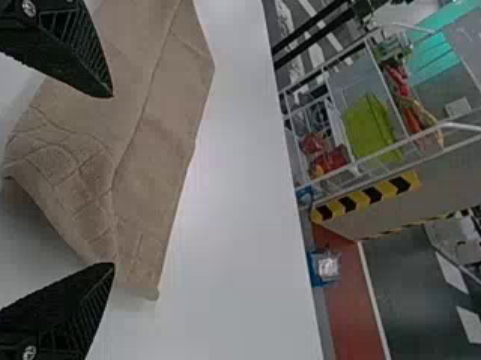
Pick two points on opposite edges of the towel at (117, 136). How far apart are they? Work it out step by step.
True size ≈ 19.7 cm
Edge pixels: (25, 114), (191, 154)
Apparent size = sqrt((191 - 25)^2 + (154 - 114)^2) = 171 px
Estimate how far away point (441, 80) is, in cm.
219.7
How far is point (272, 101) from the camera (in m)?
0.74
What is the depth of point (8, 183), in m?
0.28
